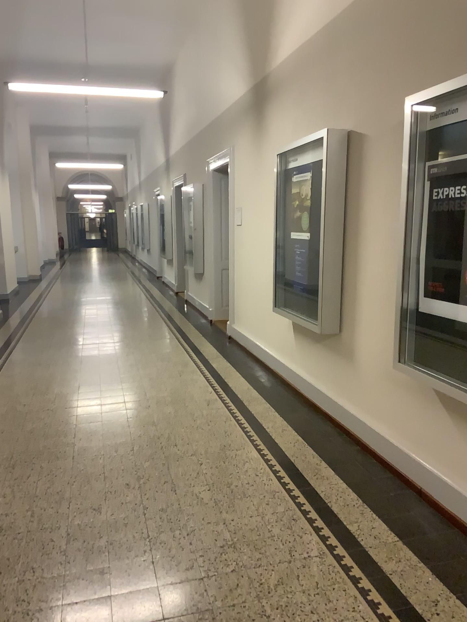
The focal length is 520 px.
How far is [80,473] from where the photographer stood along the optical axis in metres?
3.21

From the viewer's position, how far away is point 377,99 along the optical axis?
328cm

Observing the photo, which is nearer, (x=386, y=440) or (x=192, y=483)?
(x=192, y=483)

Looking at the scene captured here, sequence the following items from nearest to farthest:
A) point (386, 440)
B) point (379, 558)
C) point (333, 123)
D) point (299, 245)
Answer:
point (379, 558) < point (386, 440) < point (333, 123) < point (299, 245)

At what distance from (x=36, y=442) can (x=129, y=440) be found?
65 cm

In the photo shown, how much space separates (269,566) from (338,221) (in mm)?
2357

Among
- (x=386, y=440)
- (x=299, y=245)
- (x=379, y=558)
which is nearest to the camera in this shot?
(x=379, y=558)

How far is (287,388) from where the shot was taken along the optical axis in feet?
16.1

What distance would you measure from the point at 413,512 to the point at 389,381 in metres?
0.83

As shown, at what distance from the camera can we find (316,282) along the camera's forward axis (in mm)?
4082

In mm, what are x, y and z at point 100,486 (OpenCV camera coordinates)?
(-788, 1080, 3066)

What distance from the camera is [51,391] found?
475 centimetres

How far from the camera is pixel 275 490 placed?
9.91 feet

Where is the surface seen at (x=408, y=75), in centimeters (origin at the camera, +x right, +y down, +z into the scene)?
(100, -130, 294)

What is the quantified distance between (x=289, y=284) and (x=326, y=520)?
2286mm

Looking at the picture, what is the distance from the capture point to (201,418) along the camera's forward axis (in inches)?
163

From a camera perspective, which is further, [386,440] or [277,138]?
[277,138]

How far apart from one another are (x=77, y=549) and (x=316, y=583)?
1137mm

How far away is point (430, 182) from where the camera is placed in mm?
2713

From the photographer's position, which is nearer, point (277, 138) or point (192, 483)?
point (192, 483)

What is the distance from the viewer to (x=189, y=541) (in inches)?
100

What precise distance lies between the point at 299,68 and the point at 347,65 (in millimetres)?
949

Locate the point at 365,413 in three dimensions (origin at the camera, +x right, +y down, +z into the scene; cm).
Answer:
(92, 76, 360)
